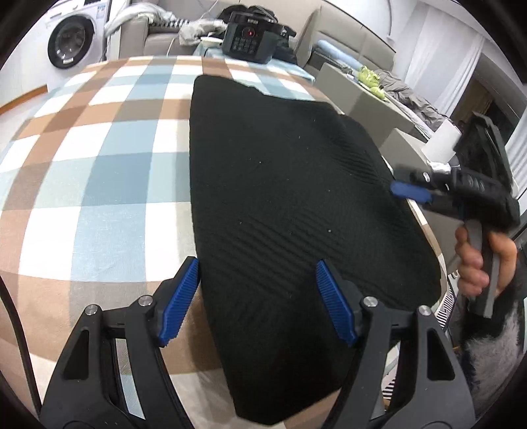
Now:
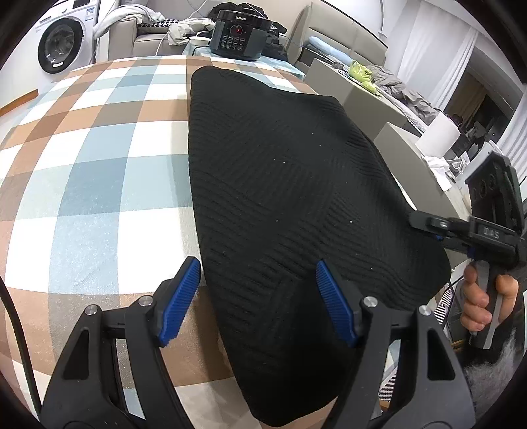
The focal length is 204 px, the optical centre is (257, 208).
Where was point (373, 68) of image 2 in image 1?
[380, 73]
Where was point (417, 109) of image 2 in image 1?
[423, 114]
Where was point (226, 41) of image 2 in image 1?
[238, 44]
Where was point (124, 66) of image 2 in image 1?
[141, 64]
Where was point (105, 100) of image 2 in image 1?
[125, 97]
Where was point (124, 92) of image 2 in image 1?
[143, 90]
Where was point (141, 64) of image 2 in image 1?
[157, 63]
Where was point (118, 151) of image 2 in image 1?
[141, 146]
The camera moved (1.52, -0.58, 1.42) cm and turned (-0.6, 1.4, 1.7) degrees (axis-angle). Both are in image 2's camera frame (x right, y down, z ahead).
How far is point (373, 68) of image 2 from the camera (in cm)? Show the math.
Match in image 1: (380, 73)
Lens distortion: too large to triangulate
Estimated depth ≈ 212.4 cm
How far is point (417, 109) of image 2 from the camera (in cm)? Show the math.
Match in image 1: (423, 114)
Lens distortion: too large to triangulate
Estimated depth ≈ 172.4 cm
